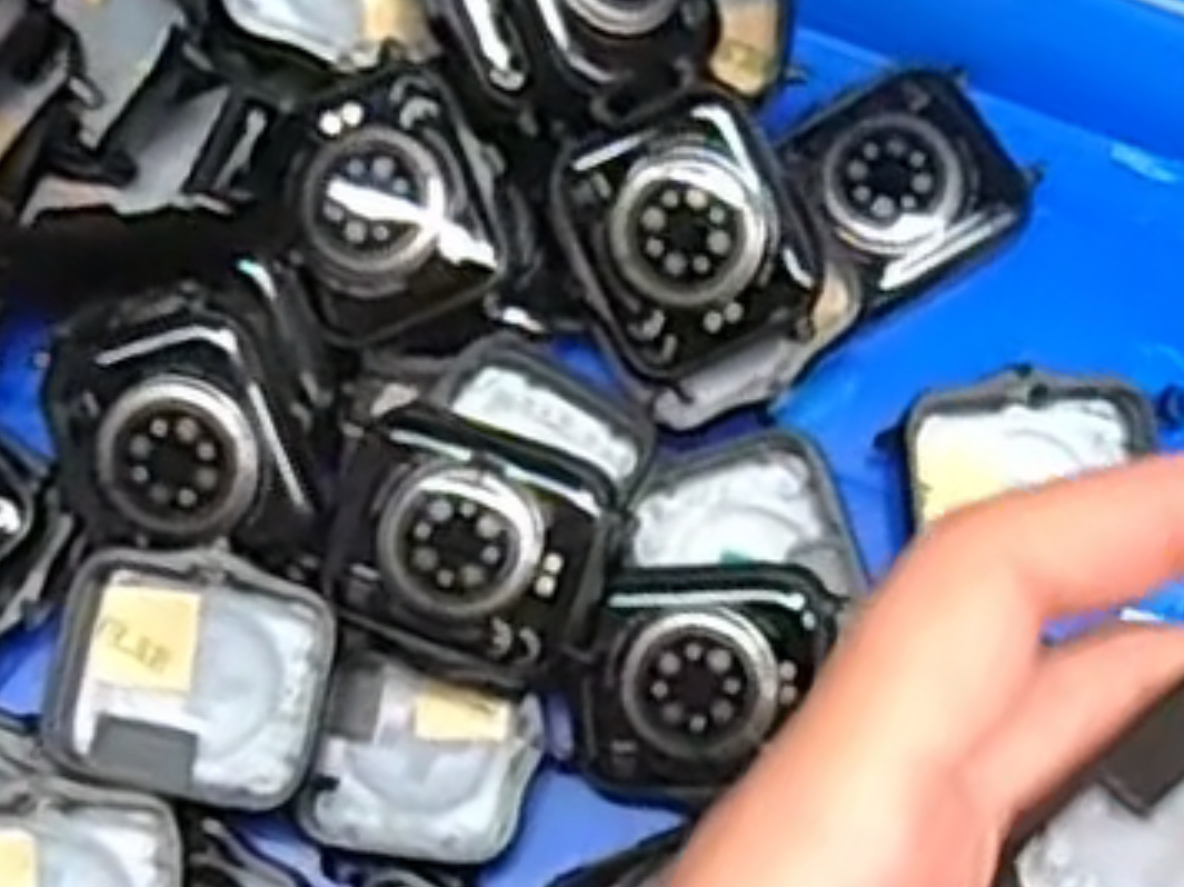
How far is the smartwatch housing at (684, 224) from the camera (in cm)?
33.2
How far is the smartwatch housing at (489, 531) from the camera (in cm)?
31.7
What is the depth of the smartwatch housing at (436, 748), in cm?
32.9
